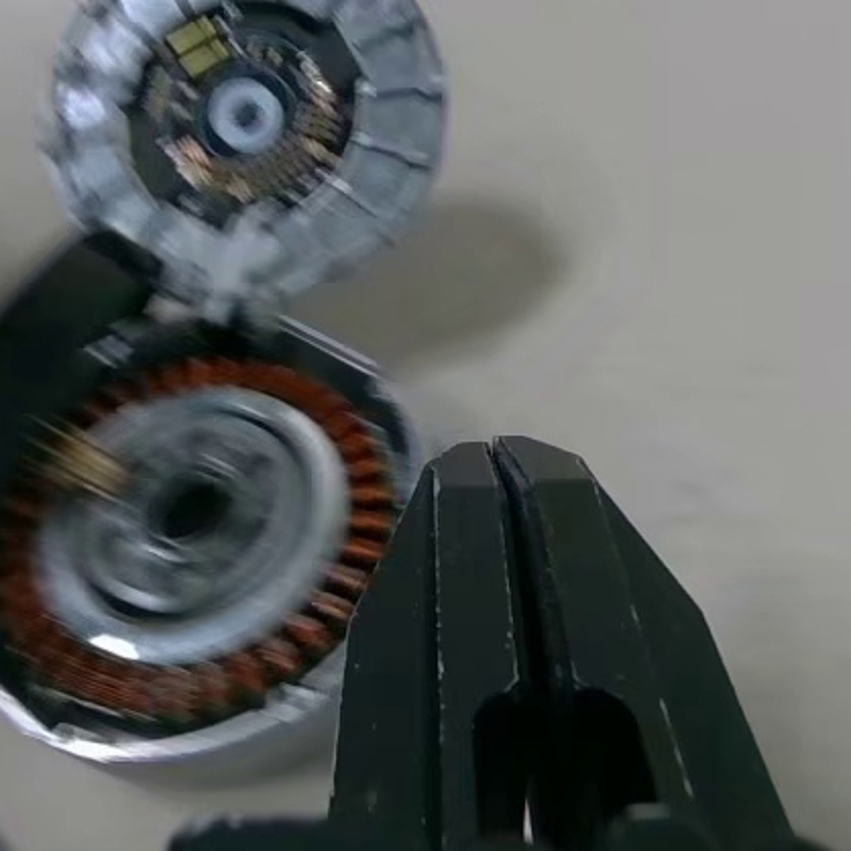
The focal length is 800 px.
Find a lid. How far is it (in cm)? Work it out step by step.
Location: (249, 117)
Endpoints: (72, 213), (418, 10)
Span in pixels = sqrt((418 - 72)^2 + (213 - 10)^2) = 401 px
True span ≈ 8.9 cm
Distance = focal length * true span / span in pixels = 800 * 8.9 / 401 = 17.8 cm
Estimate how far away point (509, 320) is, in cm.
20.6
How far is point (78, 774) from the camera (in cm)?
15.4
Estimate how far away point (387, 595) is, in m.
0.072
